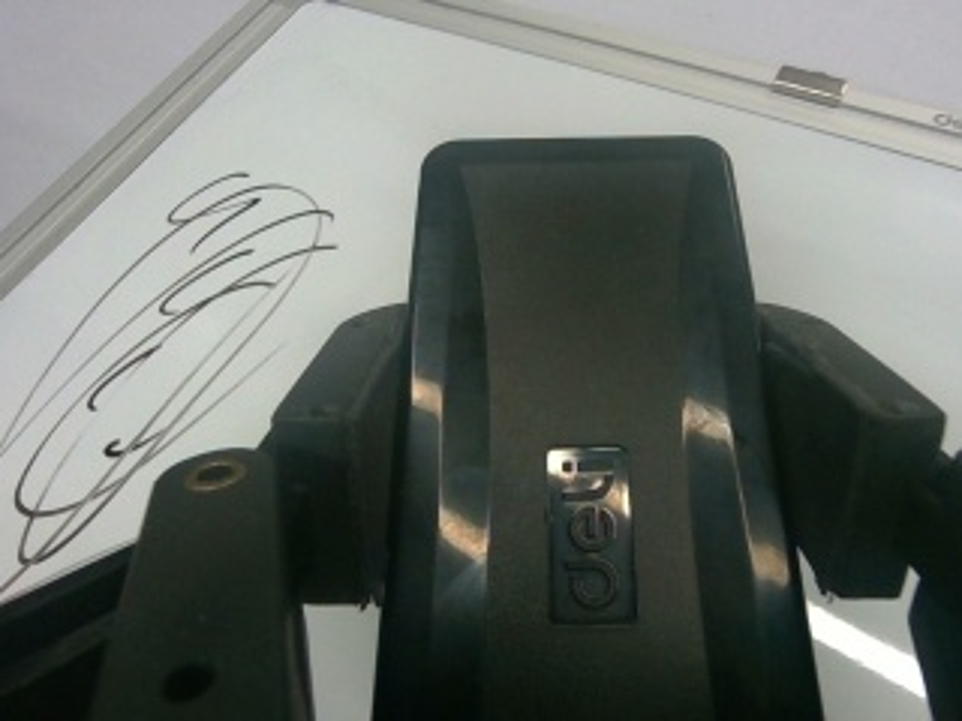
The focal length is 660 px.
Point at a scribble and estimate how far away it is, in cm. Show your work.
Location: (157, 355)
Edges: (21, 522), (299, 191)
Span in pixels = sqrt((299 - 21)^2 + (522 - 191)^2) = 432 px
Real span ≈ 10.4 cm
Depth = focal length * real span / span in pixels = 660 * 10.4 / 432 = 15.9 cm
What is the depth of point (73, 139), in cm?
21.7
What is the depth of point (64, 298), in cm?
17.3
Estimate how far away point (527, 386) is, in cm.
7.9
